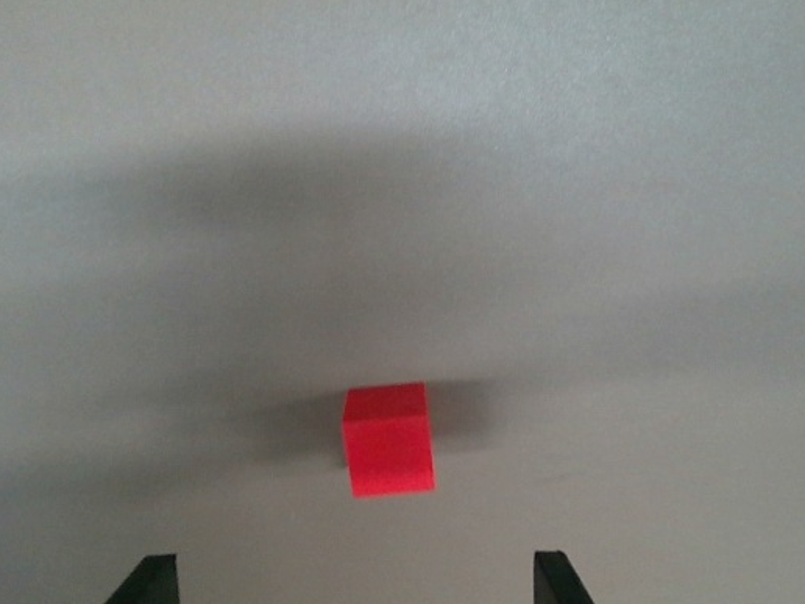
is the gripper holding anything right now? no, nothing
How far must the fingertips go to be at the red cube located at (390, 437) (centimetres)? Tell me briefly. Approximately 8.5 cm.
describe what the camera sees A small red cube sits on a plain grey surface with soft shadows, with two dark gripper fingertips visible at the bottom edge.
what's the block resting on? a plain grey surface
